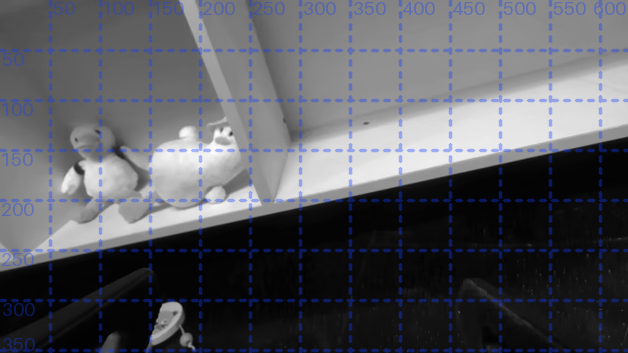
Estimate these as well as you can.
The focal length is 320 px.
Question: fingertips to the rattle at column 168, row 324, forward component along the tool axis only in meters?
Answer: 0.136 m

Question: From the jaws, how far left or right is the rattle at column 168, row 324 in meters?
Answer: left by 0.147 m

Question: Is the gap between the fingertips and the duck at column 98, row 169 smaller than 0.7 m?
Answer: yes

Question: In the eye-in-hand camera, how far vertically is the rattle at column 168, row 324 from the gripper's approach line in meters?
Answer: down by 0.205 m

